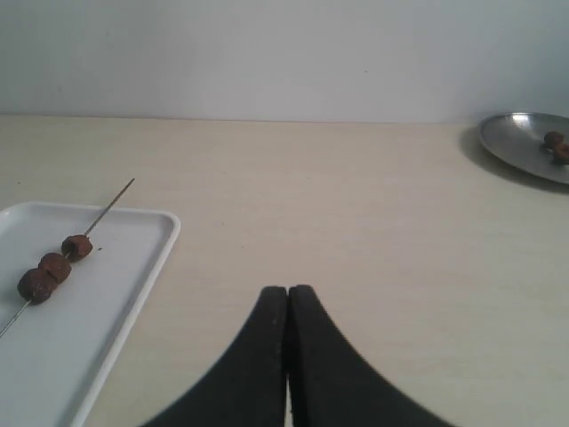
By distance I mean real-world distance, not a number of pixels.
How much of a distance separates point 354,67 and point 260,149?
6.96 inches

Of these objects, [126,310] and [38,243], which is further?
[38,243]

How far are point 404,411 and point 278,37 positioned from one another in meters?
0.589

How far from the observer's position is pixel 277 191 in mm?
504

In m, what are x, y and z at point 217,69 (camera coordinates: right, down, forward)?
(-0.093, -0.181, 0.627)

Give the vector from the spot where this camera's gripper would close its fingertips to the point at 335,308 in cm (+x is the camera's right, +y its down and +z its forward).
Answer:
(4.2, 5.7, 23.8)

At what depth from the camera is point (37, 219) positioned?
1.483ft

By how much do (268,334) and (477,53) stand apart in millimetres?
619

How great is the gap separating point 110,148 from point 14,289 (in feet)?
0.862

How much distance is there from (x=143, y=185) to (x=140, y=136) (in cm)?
13.8

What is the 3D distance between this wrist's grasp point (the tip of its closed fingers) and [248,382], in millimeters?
48

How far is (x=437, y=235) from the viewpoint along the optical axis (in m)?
0.440

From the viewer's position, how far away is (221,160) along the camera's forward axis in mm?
565

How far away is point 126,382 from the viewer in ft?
0.984

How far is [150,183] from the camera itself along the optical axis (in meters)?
0.515

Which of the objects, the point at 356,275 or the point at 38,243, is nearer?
the point at 356,275

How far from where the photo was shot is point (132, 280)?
37.9cm

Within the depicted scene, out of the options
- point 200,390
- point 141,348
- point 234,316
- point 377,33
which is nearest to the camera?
point 200,390

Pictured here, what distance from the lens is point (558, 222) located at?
0.462 m

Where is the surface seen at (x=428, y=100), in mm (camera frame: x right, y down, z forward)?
(214, -140, 644)

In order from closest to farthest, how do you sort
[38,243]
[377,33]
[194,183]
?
[38,243], [194,183], [377,33]

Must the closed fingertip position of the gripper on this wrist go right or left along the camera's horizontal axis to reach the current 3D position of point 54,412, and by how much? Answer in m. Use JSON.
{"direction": "left", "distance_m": 0.146}

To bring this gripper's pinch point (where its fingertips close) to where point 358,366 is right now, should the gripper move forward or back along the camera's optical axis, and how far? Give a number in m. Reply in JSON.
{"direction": "back", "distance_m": 0.042}

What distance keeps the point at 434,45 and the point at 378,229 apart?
300 mm

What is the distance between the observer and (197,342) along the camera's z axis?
32.8 centimetres

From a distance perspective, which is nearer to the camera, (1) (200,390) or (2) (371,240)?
(1) (200,390)

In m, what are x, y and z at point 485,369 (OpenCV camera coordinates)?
(0.144, 0.123, 0.314)
